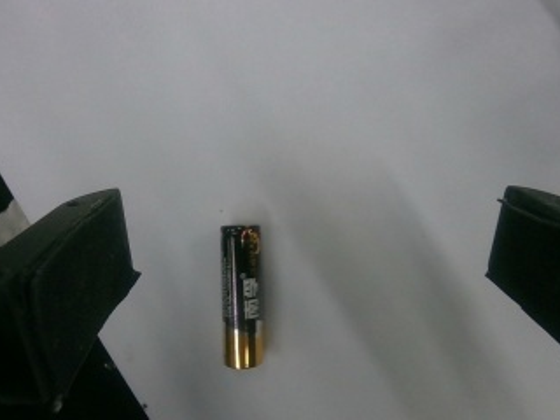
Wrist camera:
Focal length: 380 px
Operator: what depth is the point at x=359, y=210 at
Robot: about 137 millimeters
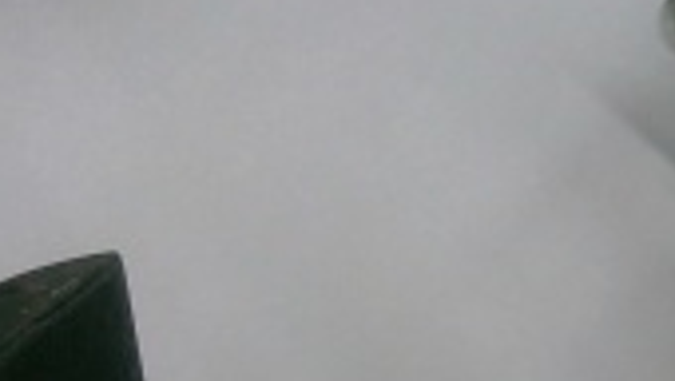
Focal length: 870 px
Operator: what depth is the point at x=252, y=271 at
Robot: about 210 millimeters
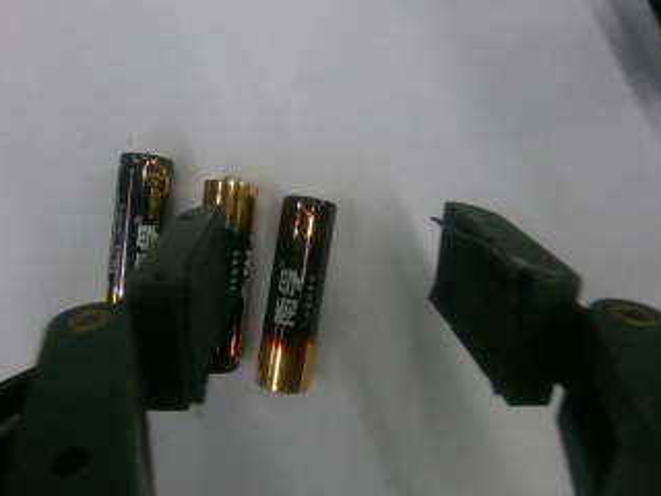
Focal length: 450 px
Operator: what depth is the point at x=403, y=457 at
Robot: about 124 millimeters
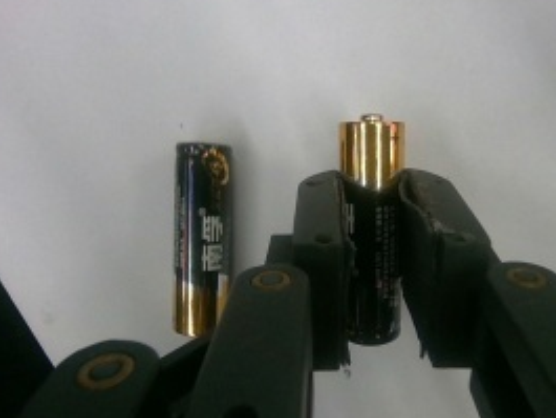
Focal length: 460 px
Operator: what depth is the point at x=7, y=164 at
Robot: about 138 millimeters
